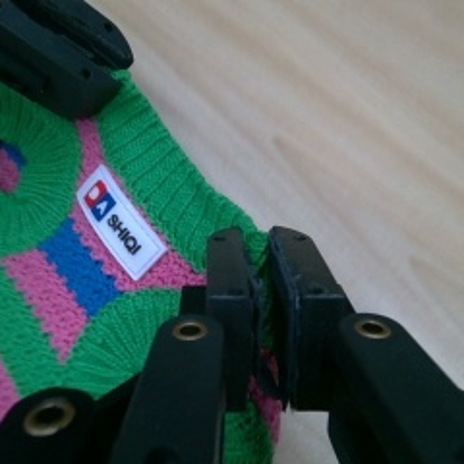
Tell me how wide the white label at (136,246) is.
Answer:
I'd put it at 15 millimeters.
